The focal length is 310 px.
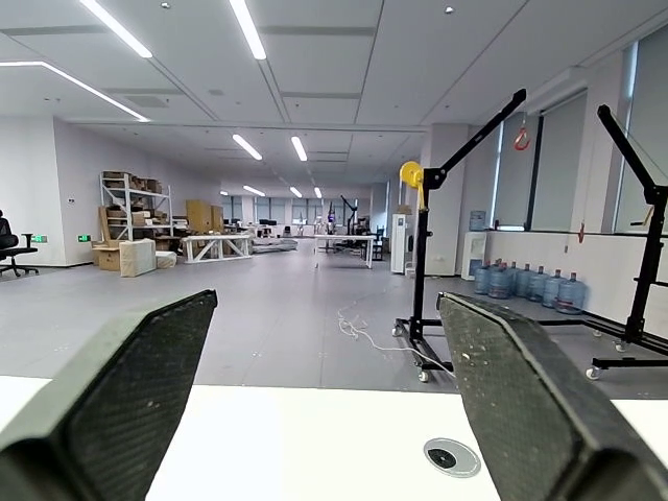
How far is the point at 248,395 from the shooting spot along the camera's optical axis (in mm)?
466

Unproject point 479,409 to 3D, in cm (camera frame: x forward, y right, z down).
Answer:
(7.5, 3.4, 3.2)

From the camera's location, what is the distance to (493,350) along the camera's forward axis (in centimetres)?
6.9

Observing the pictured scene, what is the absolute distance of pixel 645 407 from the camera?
454mm

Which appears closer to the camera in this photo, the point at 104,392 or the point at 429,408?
the point at 104,392

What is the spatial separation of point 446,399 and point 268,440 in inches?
10.22

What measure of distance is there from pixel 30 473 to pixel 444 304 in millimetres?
92

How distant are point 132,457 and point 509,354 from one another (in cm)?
7.7

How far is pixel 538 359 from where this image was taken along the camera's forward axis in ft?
0.19

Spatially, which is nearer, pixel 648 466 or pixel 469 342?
pixel 648 466

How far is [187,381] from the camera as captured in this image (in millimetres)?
81

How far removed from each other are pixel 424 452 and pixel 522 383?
35.5 centimetres

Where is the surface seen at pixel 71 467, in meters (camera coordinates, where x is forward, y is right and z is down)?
(0.048, -0.041, 0.030)

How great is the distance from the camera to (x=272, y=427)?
15.59 inches

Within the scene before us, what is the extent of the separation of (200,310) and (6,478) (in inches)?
1.92

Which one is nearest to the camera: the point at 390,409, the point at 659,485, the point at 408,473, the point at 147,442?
the point at 659,485

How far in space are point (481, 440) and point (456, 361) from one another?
0.064 feet

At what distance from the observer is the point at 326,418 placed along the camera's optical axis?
0.42 m

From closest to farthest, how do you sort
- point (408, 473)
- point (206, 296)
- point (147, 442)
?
point (147, 442), point (206, 296), point (408, 473)

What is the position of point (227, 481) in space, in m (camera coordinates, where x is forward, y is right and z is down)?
(0.314, -0.106, 0.207)

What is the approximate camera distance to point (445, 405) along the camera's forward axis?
17.74 inches

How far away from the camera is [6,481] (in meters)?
0.04

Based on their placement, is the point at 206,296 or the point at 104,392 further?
the point at 206,296
